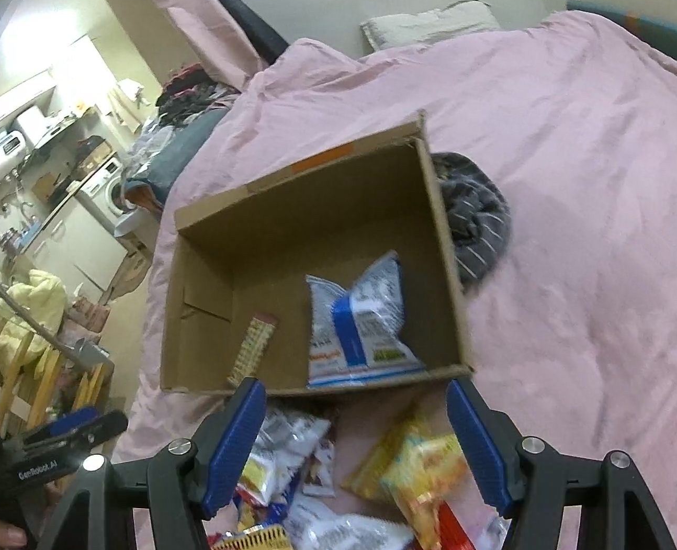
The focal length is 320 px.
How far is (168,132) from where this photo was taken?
83.6 centimetres

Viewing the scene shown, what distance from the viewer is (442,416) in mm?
231

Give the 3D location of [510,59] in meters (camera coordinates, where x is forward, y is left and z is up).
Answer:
(0.638, -0.451, 0.599)

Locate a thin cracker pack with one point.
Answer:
(257, 349)

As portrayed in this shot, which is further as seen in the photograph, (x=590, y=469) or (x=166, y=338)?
(x=166, y=338)

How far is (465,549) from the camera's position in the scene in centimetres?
12.7

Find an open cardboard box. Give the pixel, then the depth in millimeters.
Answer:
(202,244), 368 millimeters

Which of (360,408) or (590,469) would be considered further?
(360,408)

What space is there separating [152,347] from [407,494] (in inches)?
17.88

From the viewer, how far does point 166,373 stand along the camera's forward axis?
11.09 inches

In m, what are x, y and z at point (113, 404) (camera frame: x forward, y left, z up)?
(1.247, 1.153, -0.621)

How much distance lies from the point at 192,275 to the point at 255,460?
0.22 metres

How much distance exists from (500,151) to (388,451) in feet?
1.38

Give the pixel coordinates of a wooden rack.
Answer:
[29, 370]

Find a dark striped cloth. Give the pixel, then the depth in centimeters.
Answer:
(474,223), 30.7 centimeters

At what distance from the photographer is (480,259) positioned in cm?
29.2

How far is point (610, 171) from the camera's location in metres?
0.29

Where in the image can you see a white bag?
(338, 548)

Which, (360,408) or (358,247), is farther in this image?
(358,247)

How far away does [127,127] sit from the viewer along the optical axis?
235.5 cm

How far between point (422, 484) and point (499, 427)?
0.384ft

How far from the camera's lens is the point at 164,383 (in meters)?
0.28

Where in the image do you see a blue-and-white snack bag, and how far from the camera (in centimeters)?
[356, 328], 26.8 centimeters
